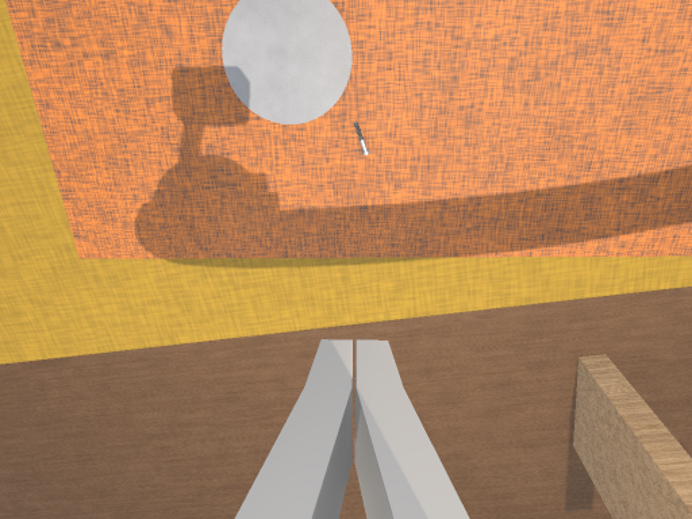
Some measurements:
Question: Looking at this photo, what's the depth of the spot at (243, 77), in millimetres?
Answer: 360 mm.

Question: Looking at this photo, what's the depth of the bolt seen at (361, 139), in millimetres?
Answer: 375 mm.

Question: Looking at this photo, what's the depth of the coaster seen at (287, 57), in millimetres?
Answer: 353 mm.

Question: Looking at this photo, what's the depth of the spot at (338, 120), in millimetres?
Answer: 374 mm.

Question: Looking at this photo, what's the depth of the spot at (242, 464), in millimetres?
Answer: 1764 mm.

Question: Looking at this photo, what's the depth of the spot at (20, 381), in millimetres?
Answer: 1638 mm.

